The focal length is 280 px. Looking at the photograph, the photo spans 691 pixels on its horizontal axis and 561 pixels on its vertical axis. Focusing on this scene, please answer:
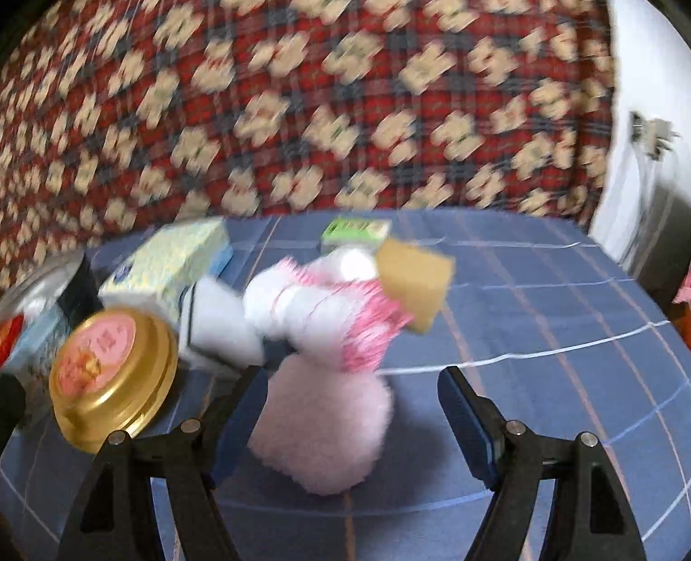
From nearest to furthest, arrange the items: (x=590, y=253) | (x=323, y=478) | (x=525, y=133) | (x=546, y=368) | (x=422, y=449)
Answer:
(x=323, y=478)
(x=422, y=449)
(x=546, y=368)
(x=590, y=253)
(x=525, y=133)

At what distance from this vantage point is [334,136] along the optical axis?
0.358 meters

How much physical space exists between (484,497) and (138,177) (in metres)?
0.556

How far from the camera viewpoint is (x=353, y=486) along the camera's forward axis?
117mm

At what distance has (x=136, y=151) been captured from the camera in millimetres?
312

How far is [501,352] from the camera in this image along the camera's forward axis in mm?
186

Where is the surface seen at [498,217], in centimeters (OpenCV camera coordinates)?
(24.8, -10.6, 40.1)

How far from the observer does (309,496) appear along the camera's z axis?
0.113 metres

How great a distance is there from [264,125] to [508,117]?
0.364 m

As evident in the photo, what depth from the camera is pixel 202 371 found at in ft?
0.587

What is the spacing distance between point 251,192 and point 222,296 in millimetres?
271

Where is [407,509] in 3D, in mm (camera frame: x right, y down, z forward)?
(31, 116, 104)

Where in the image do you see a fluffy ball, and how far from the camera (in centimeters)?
[321, 433], 11.7 centimeters

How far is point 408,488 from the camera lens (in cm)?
11.4

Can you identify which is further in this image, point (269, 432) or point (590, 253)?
point (590, 253)

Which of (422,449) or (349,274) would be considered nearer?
(422,449)

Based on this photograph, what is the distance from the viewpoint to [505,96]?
303 mm

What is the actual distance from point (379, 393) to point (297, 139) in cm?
34.8
